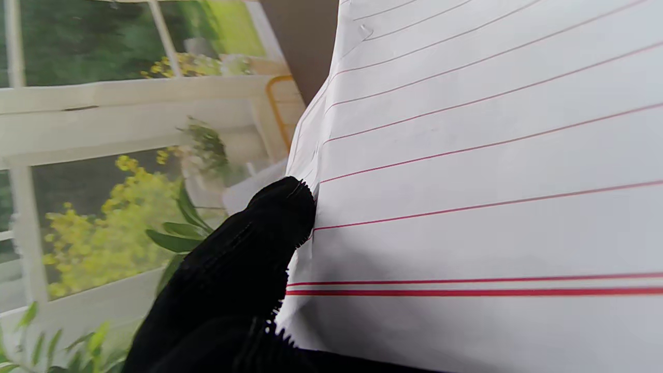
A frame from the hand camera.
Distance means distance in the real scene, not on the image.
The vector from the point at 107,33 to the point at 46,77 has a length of 119 mm.
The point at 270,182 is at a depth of 469 mm.
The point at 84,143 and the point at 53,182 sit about 66 mm from each other.
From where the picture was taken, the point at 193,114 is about 460 mm away.
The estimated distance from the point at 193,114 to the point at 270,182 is 165 mm.
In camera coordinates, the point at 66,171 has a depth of 365 mm.
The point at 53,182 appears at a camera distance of 354 mm.
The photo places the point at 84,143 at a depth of 387 mm.
